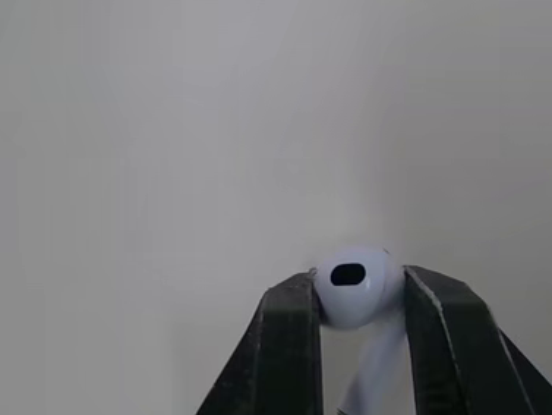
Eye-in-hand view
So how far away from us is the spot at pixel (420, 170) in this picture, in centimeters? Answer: The depth is 11.8 cm.
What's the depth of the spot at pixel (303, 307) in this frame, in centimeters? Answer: Somewhere near 7.9 cm.
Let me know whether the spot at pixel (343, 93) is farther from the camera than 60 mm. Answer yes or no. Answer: Yes
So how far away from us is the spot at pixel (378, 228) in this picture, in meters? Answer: Close to 0.117 m.
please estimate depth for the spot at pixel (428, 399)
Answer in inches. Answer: Somewhere near 3.0 in.
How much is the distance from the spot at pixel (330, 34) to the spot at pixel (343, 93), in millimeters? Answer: Roughly 13 mm in a straight line.
